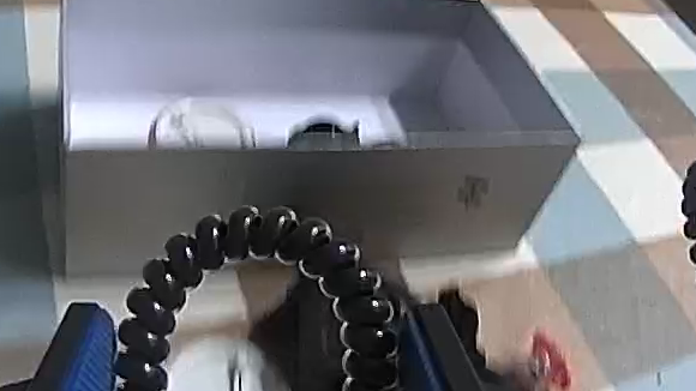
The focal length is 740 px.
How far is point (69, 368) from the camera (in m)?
0.097
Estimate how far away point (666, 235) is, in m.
0.319
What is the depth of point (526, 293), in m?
0.278
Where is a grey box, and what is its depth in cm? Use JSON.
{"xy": [463, 148], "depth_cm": 23.9}
